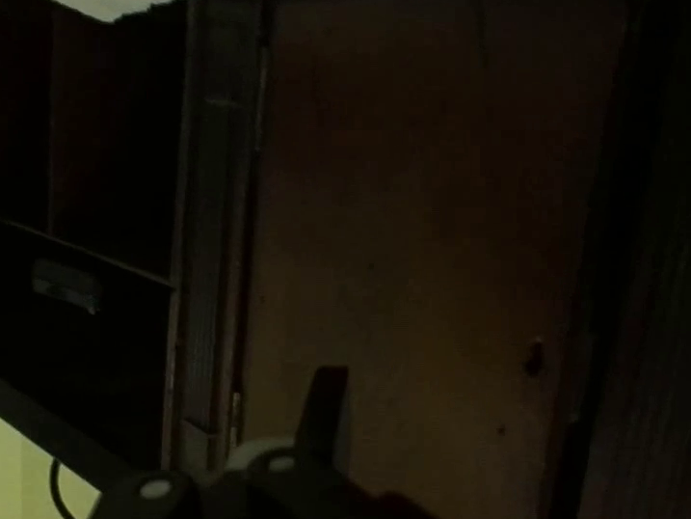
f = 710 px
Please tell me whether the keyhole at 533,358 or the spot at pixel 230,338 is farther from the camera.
The spot at pixel 230,338.
